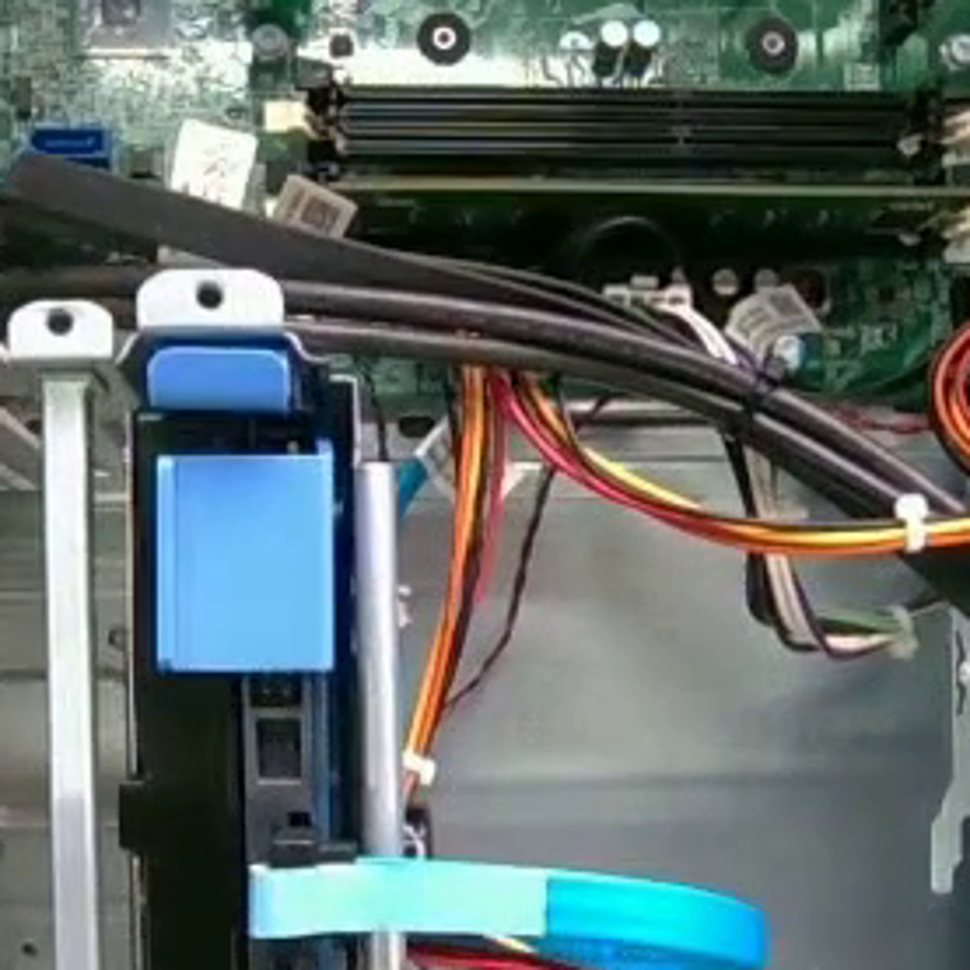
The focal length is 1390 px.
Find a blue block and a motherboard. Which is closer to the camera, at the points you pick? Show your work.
Blue block: at (246, 520), depth ≈ 16.6 cm
Motherboard: at (590, 47), depth ≈ 30.8 cm
Compare the depths: 16.6 < 30.8
Answer: blue block
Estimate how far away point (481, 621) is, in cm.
32.5
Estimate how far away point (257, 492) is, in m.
0.166
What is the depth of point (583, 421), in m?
0.316
